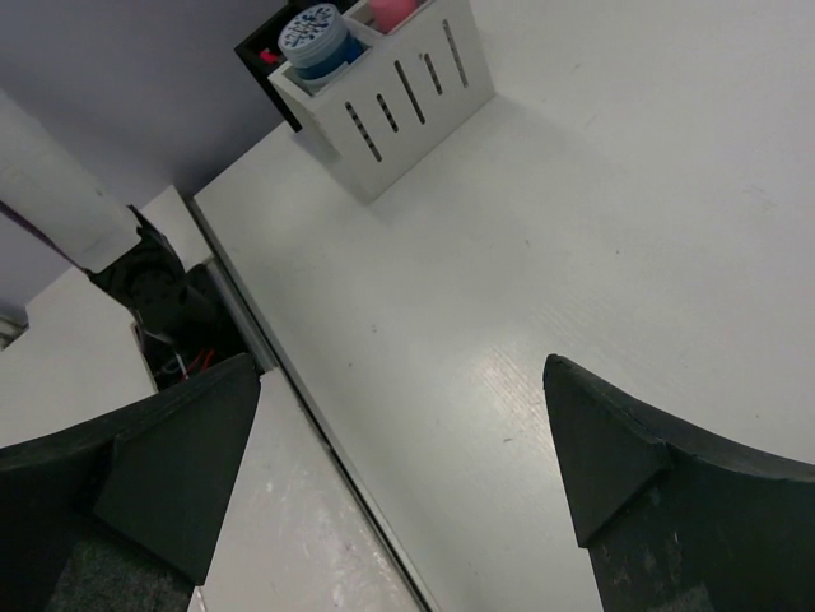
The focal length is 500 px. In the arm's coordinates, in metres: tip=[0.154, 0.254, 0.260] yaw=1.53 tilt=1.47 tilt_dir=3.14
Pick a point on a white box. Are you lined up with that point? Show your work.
White box: pixel (420, 79)
Spot straight below the gripper: (548, 515)
Gap right in the picture: about -0.054 m
Gap up in the picture: about 0.394 m
Picture right, in the arm's axes = (cos(yaw), sin(yaw)) = (cos(1.53), sin(1.53)) = (0.041, 0.999)
Picture up, in the arm's axes = (-sin(yaw), cos(yaw)) = (-0.999, 0.041)
Move = gap right * picture right + gap up * picture up = -0.054 * (0.041, 0.999) + 0.394 * (-0.999, 0.041) = (-0.396, -0.038) m
Target = tip + move = (0.154, 0.254) + (-0.396, -0.038) = (-0.242, 0.216) m
Length of the move = sqrt((-0.396)^2 + (-0.038)^2) = 0.398 m
Lined up (within 0.02 m)? 0.398 >= 0.02, so no
